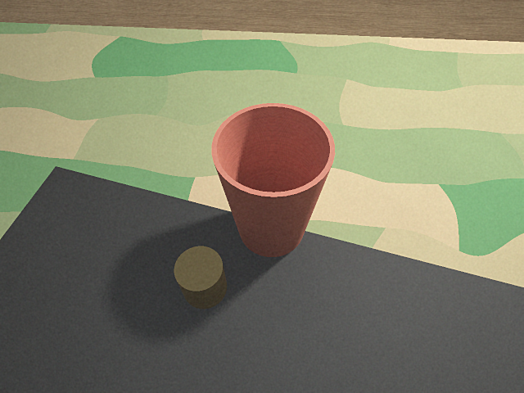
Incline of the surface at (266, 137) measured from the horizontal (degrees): 83
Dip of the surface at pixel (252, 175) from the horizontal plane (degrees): 83
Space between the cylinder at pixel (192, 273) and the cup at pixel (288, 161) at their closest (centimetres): 2.3
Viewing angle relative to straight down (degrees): 34
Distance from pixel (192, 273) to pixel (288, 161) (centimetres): 10.0
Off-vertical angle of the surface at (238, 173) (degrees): 7
